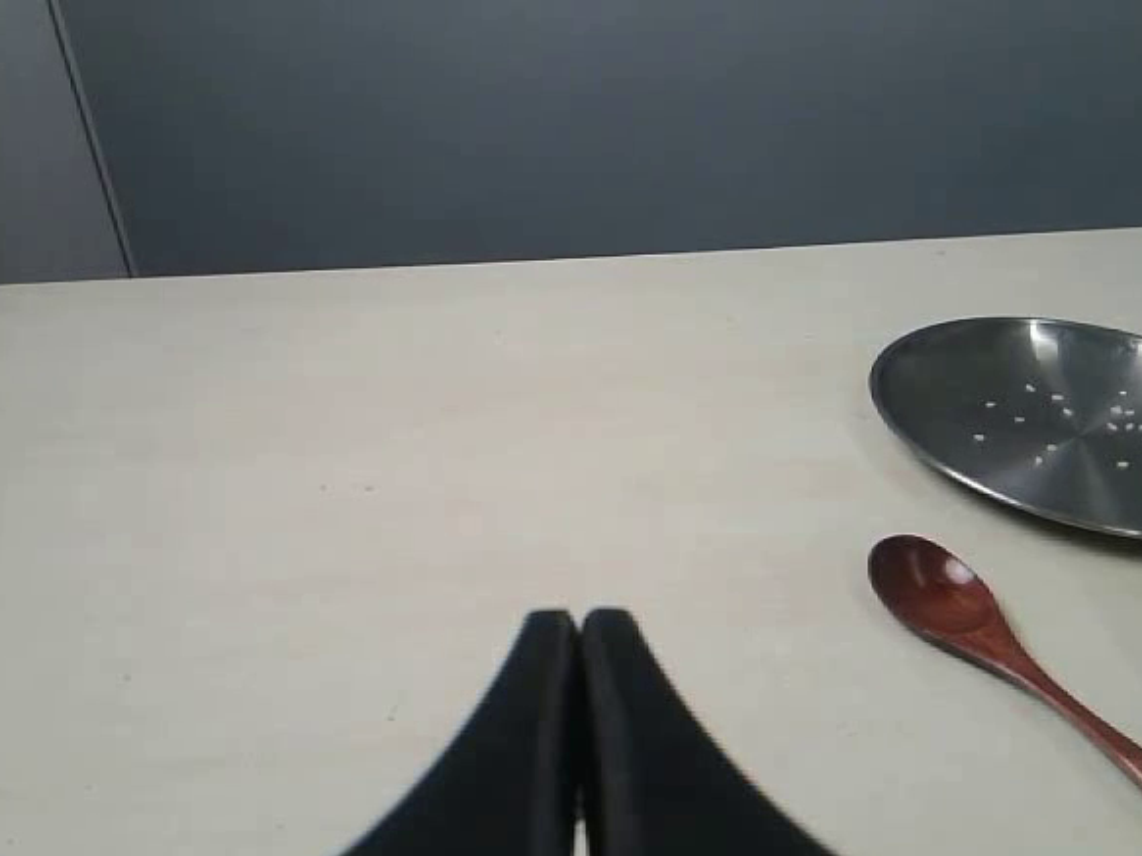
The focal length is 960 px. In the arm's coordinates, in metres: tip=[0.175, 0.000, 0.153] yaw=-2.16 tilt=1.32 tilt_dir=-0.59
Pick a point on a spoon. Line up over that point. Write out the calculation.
Spoon: at (919, 578)
Going straight down, the gripper lands: below the image
Error right in the image ~ 0.140 m
Error up in the image ~ 0.199 m
Image right, in the arm's axes = (cos(yaw), sin(yaw)) = (cos(-2.16), sin(-2.16)) = (-0.556, -0.831)
Image up, in the arm's axes = (-sin(yaw), cos(yaw)) = (0.831, -0.556)
Move = error right * image right + error up * image up = 0.140 * (-0.556, -0.831) + 0.199 * (0.831, -0.556) = (0.088, -0.227) m
Goal = tip + move = (0.175, 0.000) + (0.088, -0.227) = (0.263, -0.227) m
Length of the move = sqrt(0.088**2 + (-0.227)**2) = 0.243 m
Already lined up (within 0.02 m)? 0.243 >= 0.02, so no
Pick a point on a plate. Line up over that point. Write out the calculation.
Plate: at (1060, 420)
Going straight down, the gripper lands: below the image
Error right in the image ~ 0.248 m
Error up in the image ~ 0.322 m
Image right, in the arm's axes = (cos(yaw), sin(yaw)) = (cos(-2.16), sin(-2.16)) = (-0.556, -0.831)
Image up, in the arm's axes = (-sin(yaw), cos(yaw)) = (0.831, -0.556)
Move = error right * image right + error up * image up = 0.248 * (-0.556, -0.831) + 0.322 * (0.831, -0.556) = (0.130, -0.385) m
Goal = tip + move = (0.175, 0.000) + (0.130, -0.385) = (0.305, -0.385) m
Length of the move = sqrt(0.130**2 + (-0.385)**2) = 0.406 m
Already lined up (within 0.02 m)? 0.406 >= 0.02, so no
